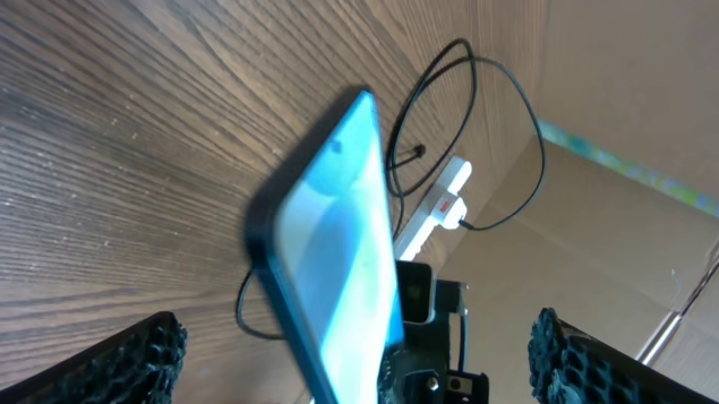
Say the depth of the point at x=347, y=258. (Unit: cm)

The estimated depth of the point at x=347, y=258 from the camera is 11.0 cm.

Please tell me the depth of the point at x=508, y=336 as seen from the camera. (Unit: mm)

The camera is separated from the point at x=508, y=336 by 839 mm.

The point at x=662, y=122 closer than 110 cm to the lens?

yes

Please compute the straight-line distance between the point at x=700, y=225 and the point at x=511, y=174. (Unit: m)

In the real scene, the point at x=700, y=225 and the point at x=511, y=174 are separated by 0.392 m, point to point.

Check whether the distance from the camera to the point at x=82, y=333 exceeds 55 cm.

no

